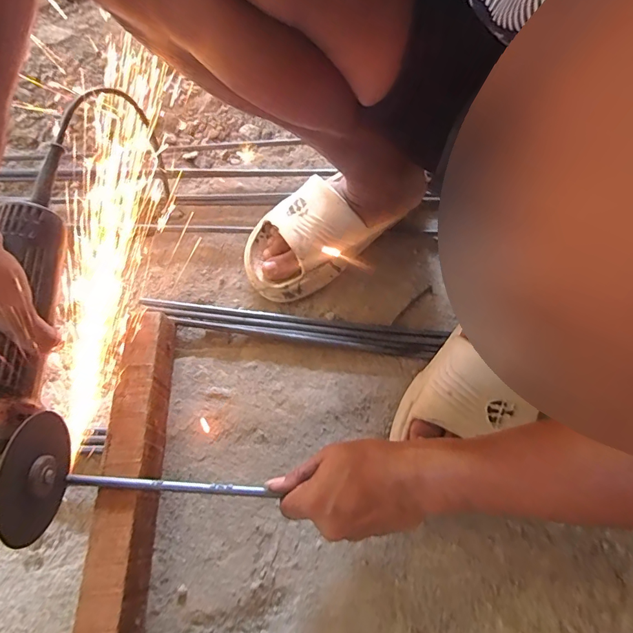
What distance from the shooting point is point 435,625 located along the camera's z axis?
14.75 inches

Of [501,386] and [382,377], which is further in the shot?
[382,377]

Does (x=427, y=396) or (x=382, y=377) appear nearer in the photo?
(x=427, y=396)

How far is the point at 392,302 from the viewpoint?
526mm

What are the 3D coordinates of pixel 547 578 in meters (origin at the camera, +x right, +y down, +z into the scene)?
(0.208, 0.236, 0.387)

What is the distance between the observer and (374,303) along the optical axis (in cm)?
52.7

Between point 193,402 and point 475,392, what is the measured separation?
0.951 ft

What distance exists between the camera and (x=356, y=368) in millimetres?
482

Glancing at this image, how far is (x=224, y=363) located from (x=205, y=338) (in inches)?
1.85

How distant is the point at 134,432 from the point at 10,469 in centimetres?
10.5

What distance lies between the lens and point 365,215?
0.502m

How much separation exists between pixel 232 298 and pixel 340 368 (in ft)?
0.552

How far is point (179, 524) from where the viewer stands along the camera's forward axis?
0.412 metres

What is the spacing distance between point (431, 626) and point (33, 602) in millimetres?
353

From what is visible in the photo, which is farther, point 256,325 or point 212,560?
point 256,325

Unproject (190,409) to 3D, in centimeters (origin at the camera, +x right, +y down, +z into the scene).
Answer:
(-13.6, 9.9, 46.1)

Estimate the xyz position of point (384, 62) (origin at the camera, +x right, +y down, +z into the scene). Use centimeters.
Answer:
(4.3, -15.9, 26.9)

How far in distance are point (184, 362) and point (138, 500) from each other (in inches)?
6.23

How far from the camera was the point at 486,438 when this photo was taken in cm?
30.6

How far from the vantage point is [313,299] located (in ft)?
1.740

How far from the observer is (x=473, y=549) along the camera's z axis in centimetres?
39.9
